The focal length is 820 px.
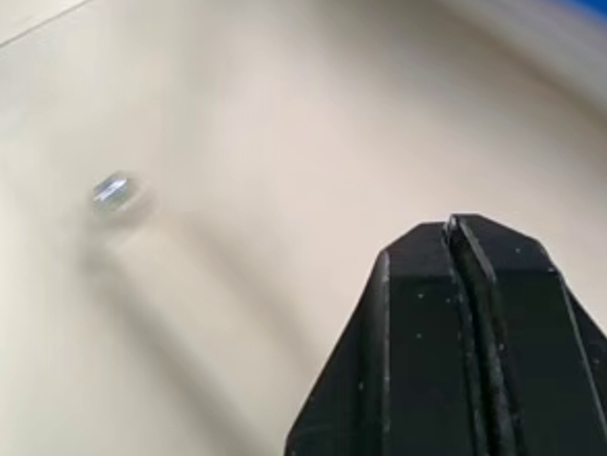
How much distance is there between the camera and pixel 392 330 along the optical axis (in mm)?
68

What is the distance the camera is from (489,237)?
0.262 ft

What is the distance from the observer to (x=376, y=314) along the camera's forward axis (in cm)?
7.2

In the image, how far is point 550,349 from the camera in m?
0.07

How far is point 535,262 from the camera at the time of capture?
75 mm

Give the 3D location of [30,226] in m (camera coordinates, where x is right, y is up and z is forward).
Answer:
(-0.078, 0.001, 0.250)

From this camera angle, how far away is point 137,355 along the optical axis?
21.7 cm

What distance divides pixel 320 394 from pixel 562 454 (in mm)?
20

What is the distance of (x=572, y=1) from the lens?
0.18 metres

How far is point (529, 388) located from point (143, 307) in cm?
17.3

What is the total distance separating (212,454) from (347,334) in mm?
134

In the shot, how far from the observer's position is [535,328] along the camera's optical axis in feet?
0.22

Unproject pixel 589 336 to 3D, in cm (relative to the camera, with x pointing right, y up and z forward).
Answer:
(2.5, -0.9, 6.9)

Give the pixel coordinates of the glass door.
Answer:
[384,200]
